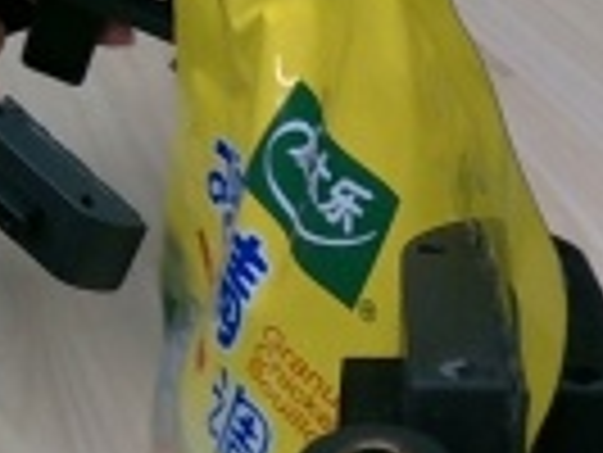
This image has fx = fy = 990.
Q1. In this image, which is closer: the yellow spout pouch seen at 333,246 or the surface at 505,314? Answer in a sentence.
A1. I'd say the surface at 505,314.

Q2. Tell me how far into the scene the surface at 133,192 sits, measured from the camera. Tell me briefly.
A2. Depth: 38.3 cm.

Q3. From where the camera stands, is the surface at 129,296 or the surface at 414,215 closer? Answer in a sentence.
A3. The surface at 414,215 is closer.

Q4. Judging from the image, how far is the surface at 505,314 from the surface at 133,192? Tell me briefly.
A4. About 31.1 cm, straight-line.

